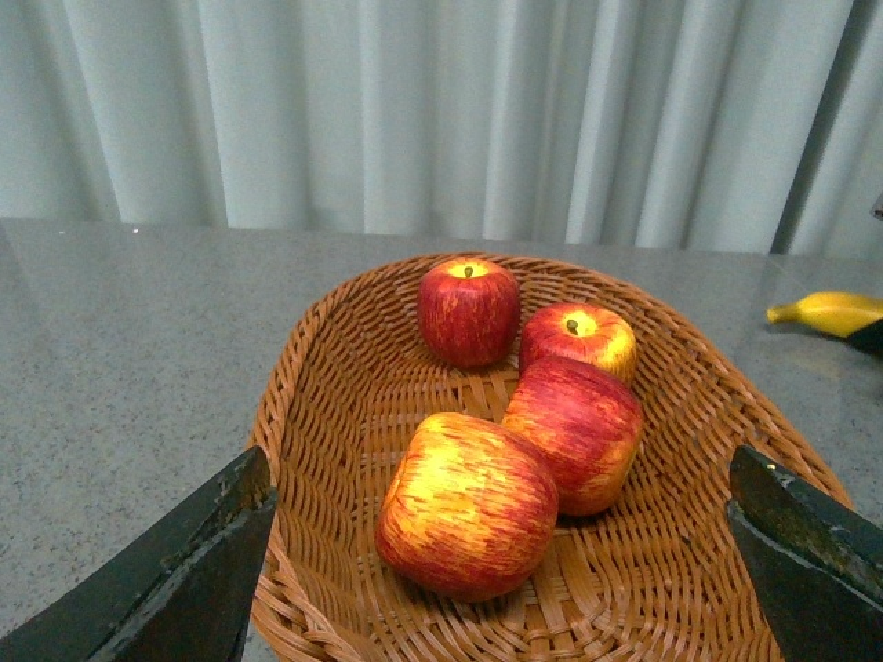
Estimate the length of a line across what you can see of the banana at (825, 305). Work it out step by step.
Actual size ~ 3.5 cm
Opposite edges: (825, 291), (825, 333)
Size in the image = 333 - 291 = 42 px
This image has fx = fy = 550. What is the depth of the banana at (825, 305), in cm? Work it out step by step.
Distance = focal length * actual size / size in the image = 550 * 3.5 / 42 = 45.8 cm
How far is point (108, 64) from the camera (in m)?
0.576
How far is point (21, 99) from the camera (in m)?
0.601
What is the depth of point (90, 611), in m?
0.061
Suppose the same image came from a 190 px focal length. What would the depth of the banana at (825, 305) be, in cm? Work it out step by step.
Distance = focal length * actual size / size in the image = 190 * 3.5 / 42 = 15.8 cm
